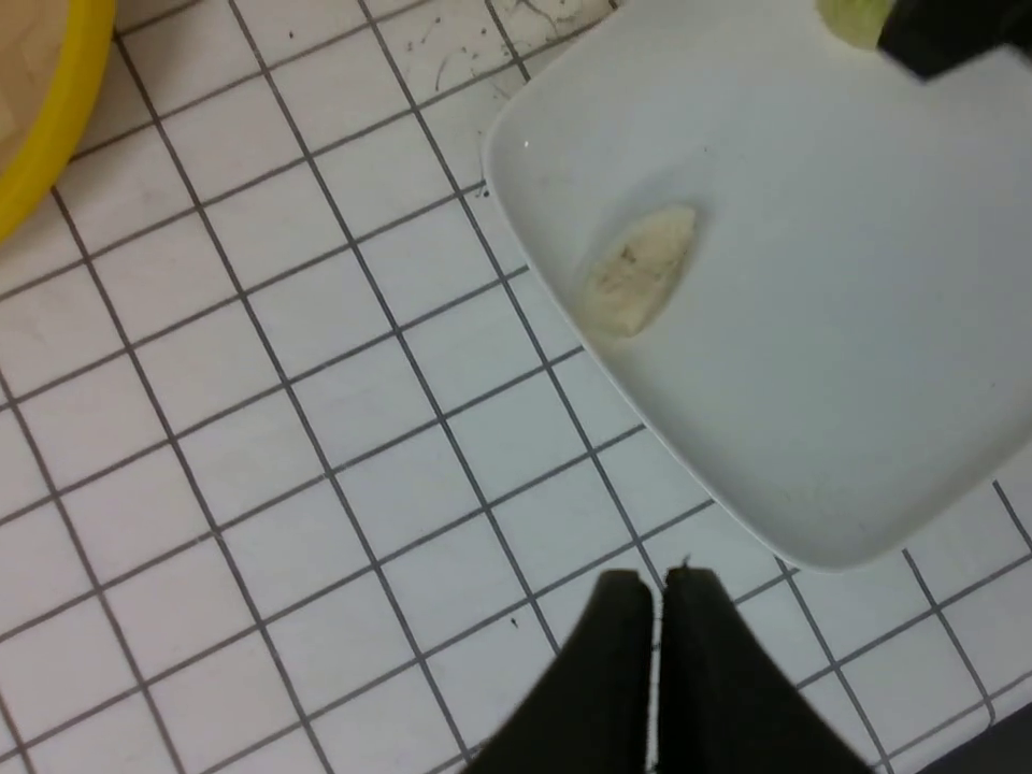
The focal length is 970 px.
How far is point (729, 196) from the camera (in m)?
0.405
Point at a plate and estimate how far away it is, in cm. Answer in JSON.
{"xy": [947, 251], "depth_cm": 41.0}
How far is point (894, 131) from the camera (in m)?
0.414
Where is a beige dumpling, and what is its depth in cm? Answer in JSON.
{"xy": [636, 272], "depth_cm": 37.5}
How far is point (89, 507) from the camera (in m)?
0.374
